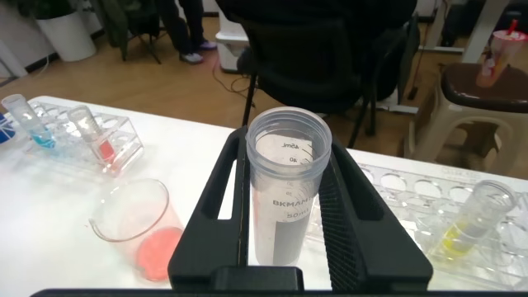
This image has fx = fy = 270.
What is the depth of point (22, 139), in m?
0.564
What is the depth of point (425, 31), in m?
2.425
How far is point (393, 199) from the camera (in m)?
0.308
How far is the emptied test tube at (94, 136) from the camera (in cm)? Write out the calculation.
Actual size ≈ 10.7 cm
Opposite edges: (74, 108), (112, 162)
Size in pixels = √((112 - 74)² + (162 - 108)²) = 66 px
Depth = focal length · actual size / size in pixels = 270 · 10.7 / 66 = 43.8 cm
